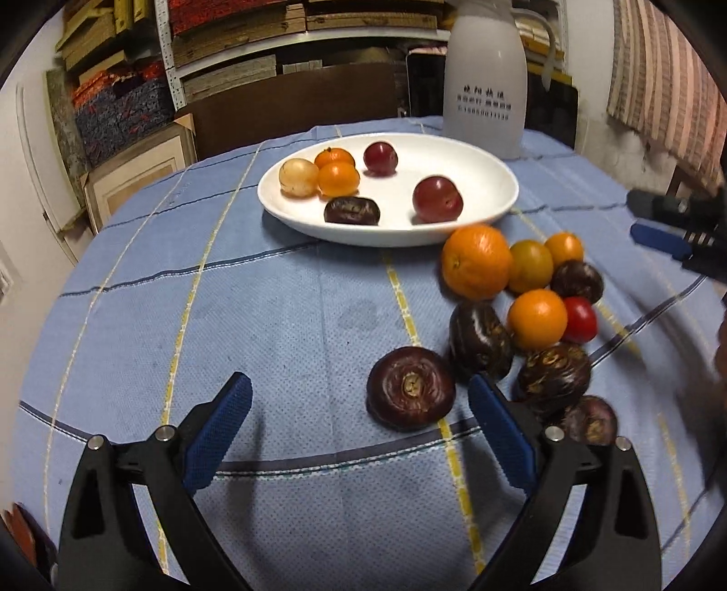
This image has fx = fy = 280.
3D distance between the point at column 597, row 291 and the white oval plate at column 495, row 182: 0.164 m
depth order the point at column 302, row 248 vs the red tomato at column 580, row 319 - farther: the point at column 302, row 248
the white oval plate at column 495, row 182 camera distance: 0.249 m
